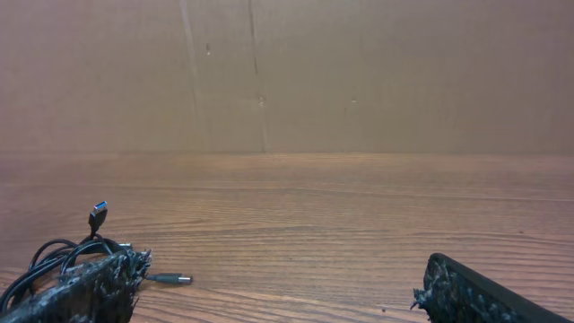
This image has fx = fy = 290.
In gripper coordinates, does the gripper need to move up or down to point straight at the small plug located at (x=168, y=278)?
down
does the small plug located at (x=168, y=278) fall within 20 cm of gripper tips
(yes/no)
no
